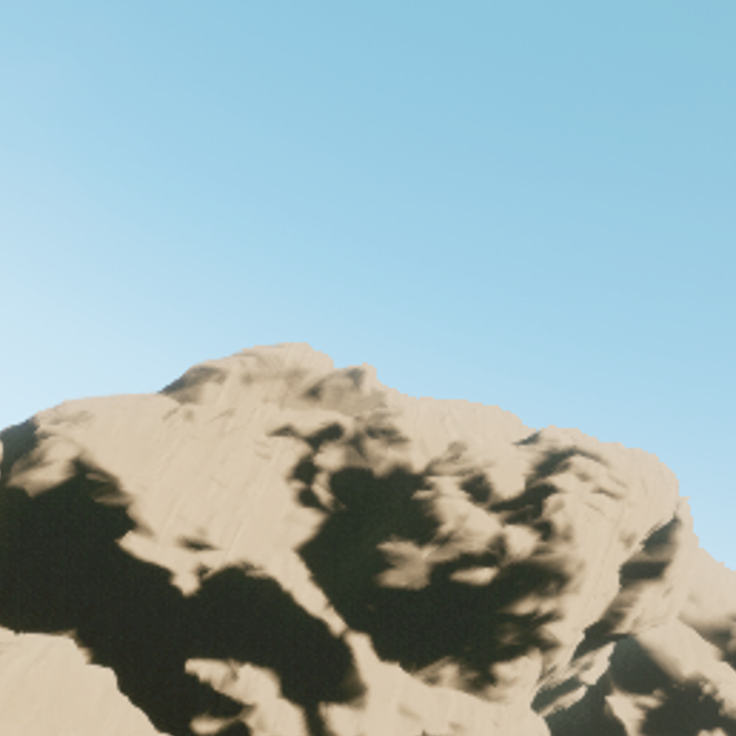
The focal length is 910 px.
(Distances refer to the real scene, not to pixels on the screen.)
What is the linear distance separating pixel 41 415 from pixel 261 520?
54.3 feet

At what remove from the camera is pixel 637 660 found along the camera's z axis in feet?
236

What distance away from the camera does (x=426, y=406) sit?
216 ft

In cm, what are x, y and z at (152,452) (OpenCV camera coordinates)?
(-1312, 515, 5459)

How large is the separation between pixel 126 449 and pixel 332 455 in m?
13.4

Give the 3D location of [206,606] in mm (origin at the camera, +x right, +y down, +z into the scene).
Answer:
(-9042, 13472, 49671)

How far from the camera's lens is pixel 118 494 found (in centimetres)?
5158

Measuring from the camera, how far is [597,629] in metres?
55.6

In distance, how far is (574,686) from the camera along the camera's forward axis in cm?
6388

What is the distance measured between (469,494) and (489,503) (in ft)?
4.00

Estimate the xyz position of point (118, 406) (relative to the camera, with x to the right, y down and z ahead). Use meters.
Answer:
(-17.07, 2.68, 61.46)

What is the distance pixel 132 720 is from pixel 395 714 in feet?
44.7

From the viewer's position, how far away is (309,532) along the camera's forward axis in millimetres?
55550

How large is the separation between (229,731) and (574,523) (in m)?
21.9

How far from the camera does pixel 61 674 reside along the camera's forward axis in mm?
37694

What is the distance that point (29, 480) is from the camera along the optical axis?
2023 inches

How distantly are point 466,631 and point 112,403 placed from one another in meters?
28.8

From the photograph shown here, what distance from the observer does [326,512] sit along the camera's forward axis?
5720 cm
